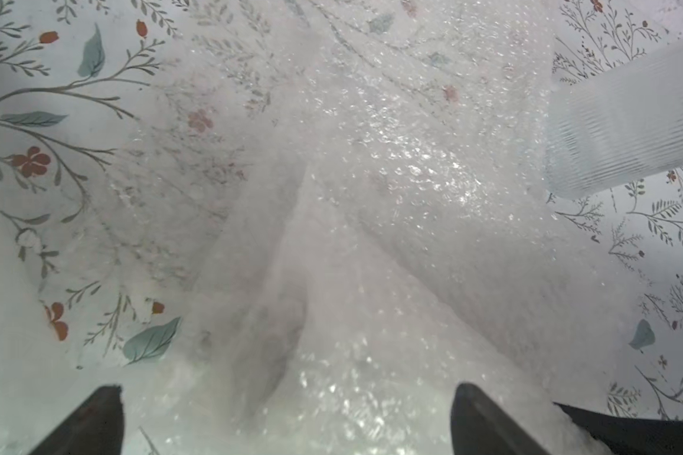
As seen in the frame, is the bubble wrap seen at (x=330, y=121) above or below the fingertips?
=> Above.
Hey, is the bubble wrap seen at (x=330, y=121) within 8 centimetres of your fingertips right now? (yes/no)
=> No.
